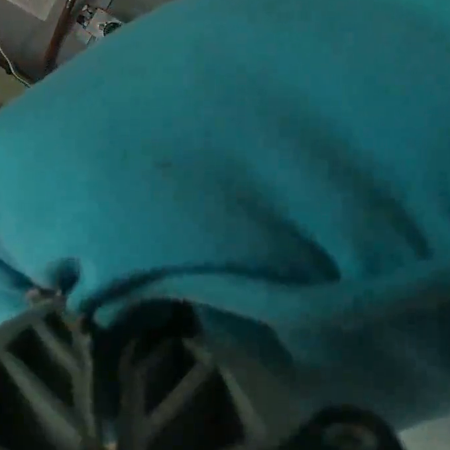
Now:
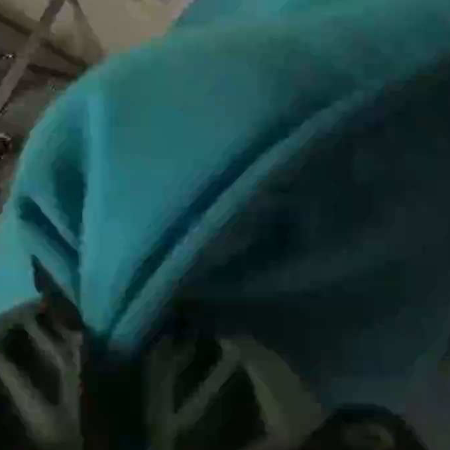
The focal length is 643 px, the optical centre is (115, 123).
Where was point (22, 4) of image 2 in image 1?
out of view
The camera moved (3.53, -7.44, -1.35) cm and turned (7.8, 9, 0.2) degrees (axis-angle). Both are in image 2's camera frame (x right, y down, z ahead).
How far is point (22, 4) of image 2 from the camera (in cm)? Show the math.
Same point in image 1: out of view, so can't triangulate
Estimated depth ≈ 213.5 cm
